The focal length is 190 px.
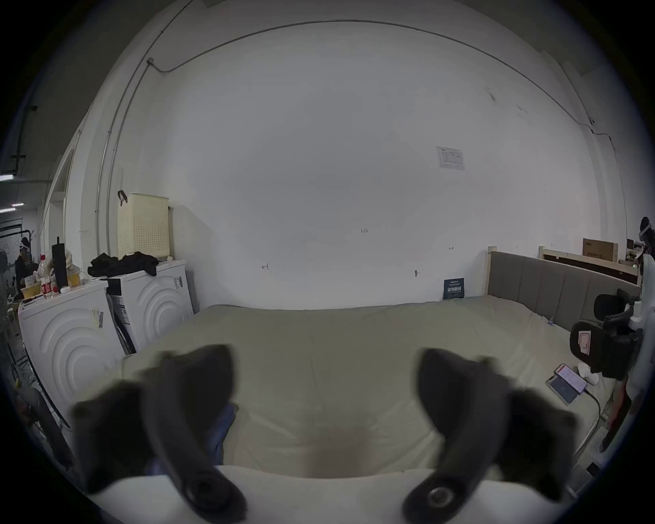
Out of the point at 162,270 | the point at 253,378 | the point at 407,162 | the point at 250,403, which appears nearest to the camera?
the point at 250,403

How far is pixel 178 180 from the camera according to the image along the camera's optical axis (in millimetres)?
1153

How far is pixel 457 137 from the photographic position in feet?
3.324

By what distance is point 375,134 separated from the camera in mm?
1060

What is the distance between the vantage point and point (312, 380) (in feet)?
1.732

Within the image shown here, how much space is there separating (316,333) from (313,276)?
433 millimetres

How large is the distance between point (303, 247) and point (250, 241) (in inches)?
14.22

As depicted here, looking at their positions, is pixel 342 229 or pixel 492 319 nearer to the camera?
pixel 492 319

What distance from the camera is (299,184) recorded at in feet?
3.711

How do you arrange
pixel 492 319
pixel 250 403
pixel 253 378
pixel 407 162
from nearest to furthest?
pixel 250 403, pixel 253 378, pixel 492 319, pixel 407 162

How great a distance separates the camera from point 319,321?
979mm

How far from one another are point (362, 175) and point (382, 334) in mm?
910

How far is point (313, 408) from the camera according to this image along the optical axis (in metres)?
0.417

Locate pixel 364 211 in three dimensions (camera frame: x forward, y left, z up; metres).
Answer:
(1.134, -0.224, 0.311)

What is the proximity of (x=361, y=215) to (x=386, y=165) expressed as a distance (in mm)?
371

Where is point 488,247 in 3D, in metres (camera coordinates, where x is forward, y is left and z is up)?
(1.099, -1.176, 0.116)

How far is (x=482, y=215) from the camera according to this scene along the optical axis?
108.5cm

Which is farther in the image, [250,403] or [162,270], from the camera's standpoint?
[162,270]

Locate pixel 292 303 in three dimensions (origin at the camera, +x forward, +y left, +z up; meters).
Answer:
(1.227, 0.232, -0.264)

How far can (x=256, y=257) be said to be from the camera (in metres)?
1.204

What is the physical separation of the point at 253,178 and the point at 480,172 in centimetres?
163.4

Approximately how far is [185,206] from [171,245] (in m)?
0.342

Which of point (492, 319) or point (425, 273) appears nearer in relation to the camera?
point (492, 319)
